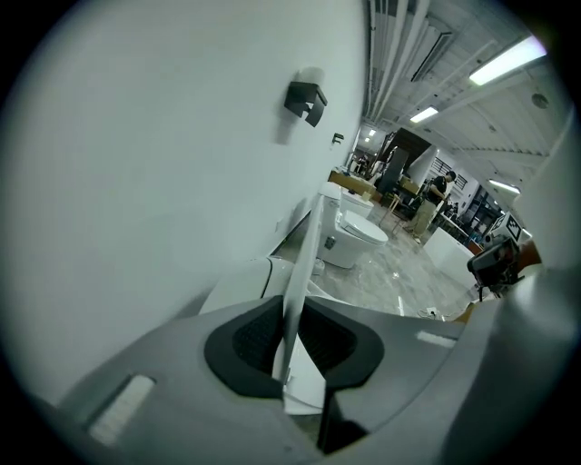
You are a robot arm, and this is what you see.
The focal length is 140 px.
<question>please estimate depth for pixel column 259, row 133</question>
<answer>Approx. 15.0 in.</answer>
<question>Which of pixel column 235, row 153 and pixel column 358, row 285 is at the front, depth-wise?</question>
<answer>Pixel column 235, row 153.</answer>
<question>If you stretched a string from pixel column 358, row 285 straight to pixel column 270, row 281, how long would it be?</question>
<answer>Approx. 45.8 in.</answer>
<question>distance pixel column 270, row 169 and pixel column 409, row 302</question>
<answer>Approx. 70.5 in.</answer>
